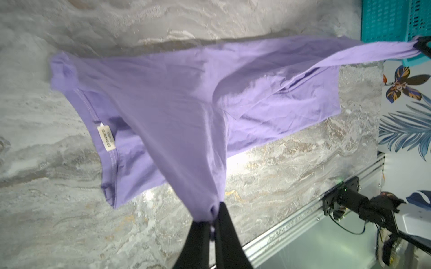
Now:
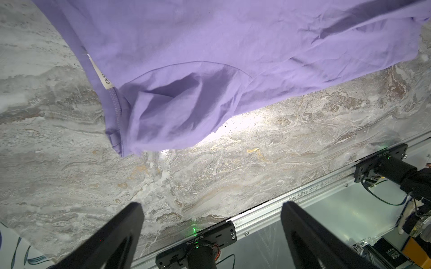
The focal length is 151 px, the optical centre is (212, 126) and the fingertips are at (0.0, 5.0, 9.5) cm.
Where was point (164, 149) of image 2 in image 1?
[152, 198]
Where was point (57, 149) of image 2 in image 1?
[54, 206]
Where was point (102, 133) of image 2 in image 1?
[97, 188]
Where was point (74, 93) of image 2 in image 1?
[79, 155]
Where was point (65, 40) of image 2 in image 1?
[81, 117]
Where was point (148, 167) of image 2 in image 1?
[136, 217]
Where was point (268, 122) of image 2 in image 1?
[241, 167]
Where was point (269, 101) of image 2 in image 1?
[239, 151]
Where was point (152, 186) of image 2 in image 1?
[138, 236]
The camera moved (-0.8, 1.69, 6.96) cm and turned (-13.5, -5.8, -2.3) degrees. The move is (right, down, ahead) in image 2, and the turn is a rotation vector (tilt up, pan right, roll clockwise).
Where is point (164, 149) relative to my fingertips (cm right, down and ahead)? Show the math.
In image 1: (152, 198)
Lens distortion: small
With the camera's turn undone = (152, 198) rotated by (13.5, 5.8, 2.3) degrees = (171, 155)
Shift in x = 171 - 164 = 7 px, too small to triangulate
Depth: about 26.1 cm
Right of the camera: about -8.3 cm
Down from the camera: about 3.7 cm
From the fingertips = (right, down, depth) - fingertips = (-8.3, 3.7, 26.1) - (0.0, 5.0, 9.5) = (-8.3, -1.3, 16.6) cm
Would closing now pinch that exact spot? no
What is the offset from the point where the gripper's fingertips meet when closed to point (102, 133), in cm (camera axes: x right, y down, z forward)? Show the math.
In image 1: (97, 188)
Lens distortion: small
With the camera's turn undone = (97, 188) rotated by (13.5, 5.8, 2.3) degrees = (124, 143)
Shift in x = 124 - 102 = 22 px
Pixels from centre = 124 - 212 = -88 px
Depth = (focal length * move right - pixels from centre * move ahead) / shift = (151 * (-0.8) - (-88) * 6.96) / 22 = (-120.8 - (-612.48)) / 22 = 491.68 / 22 = 22.3 cm
Right of the camera = (x - centre x) * depth / focal length = (102 - 212) * 22.3 / 151 = -16.2 cm
Down from the camera = (y - centre y) * depth / focal length = (133 - 126) * 22.3 / 151 = 1.0 cm
From the fingertips = (right, down, depth) - fingertips = (-16.2, 1.0, 22.3) - (0.0, 5.0, 9.5) = (-16.2, -4.0, 12.8) cm
Would closing now pinch that exact spot? no
